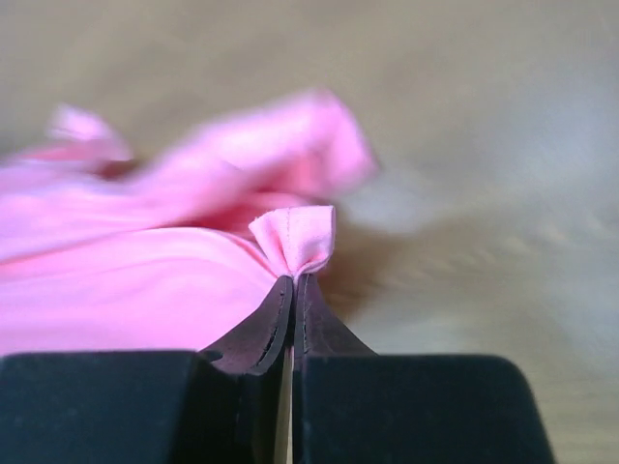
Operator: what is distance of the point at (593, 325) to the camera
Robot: Around 9.1 in.
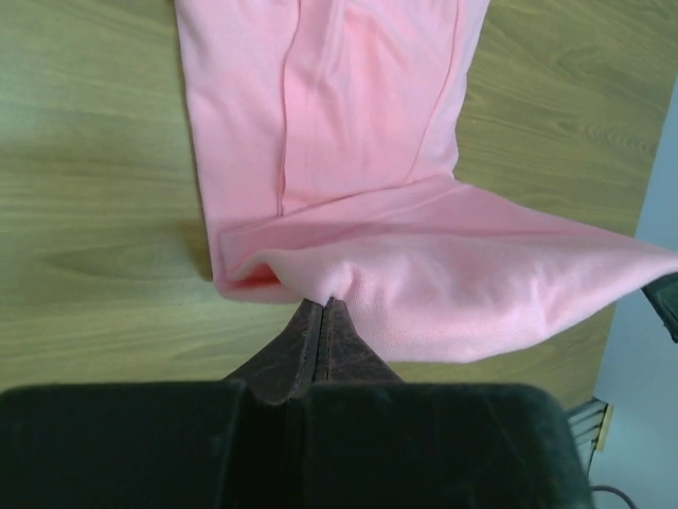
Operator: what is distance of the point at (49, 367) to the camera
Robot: Around 9.2 in.
